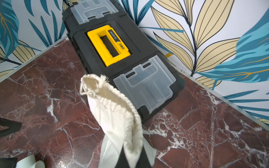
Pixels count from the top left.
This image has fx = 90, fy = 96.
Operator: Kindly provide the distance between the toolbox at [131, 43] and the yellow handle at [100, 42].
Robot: 0.083 metres
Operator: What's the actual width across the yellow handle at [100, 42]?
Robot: 0.072 metres
